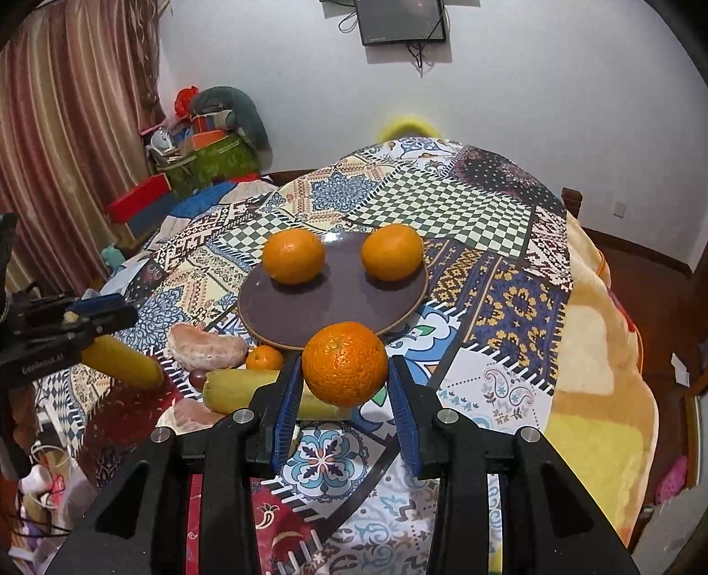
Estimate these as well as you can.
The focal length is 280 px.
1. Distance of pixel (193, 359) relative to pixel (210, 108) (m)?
That's roughly 1.760 m.
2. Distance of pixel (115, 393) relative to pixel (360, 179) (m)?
That's roughly 0.519 m.
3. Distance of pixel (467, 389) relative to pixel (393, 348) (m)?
That's roughly 0.069 m.
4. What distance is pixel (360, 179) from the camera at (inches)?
The camera is 20.3 in from pixel (360, 179).
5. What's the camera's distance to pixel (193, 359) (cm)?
I'd estimate 21.9 cm.
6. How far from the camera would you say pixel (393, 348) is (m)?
Roughly 0.224 m.
